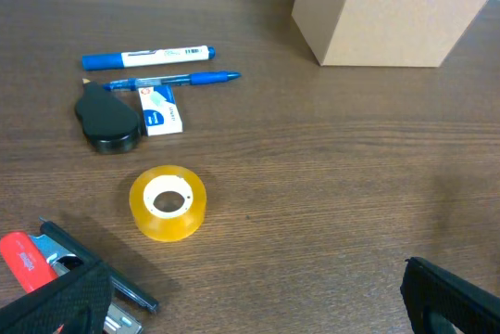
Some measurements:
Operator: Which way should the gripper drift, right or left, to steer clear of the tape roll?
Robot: right
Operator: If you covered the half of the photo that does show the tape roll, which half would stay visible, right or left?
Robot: right
